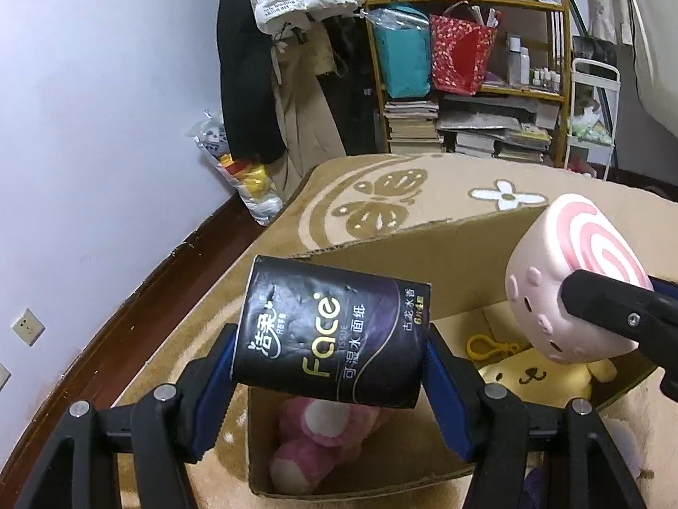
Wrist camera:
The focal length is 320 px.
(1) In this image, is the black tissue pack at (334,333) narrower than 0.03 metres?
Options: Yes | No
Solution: No
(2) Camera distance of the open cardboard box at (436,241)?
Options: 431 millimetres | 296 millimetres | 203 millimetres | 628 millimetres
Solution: 203 millimetres
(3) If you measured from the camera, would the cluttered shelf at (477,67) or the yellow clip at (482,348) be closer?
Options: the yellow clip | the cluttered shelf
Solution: the yellow clip
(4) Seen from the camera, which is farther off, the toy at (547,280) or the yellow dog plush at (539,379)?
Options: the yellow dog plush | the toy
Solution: the yellow dog plush
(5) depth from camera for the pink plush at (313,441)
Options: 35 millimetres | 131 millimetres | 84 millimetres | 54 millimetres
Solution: 131 millimetres
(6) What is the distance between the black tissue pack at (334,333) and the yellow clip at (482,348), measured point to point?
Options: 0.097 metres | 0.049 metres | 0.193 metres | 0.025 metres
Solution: 0.193 metres
